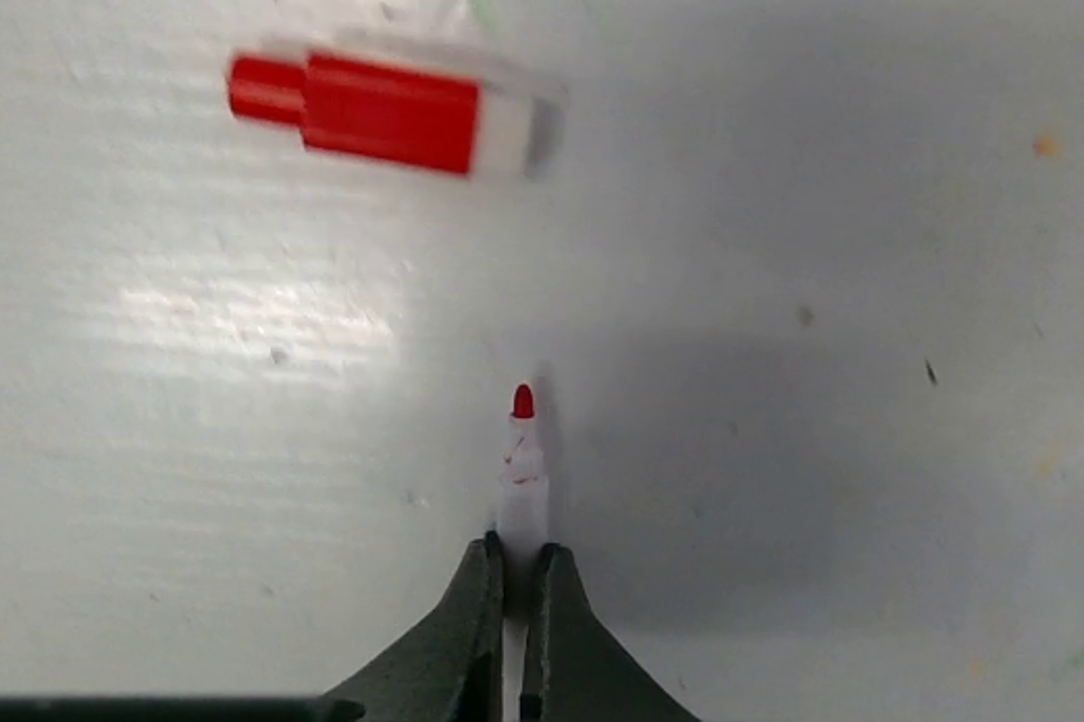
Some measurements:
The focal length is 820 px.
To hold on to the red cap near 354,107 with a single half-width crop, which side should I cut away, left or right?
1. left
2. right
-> 2.
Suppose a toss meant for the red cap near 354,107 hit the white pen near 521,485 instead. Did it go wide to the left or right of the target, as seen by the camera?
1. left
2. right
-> 2.
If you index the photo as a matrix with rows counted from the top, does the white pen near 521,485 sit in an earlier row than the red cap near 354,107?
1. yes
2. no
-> 2.
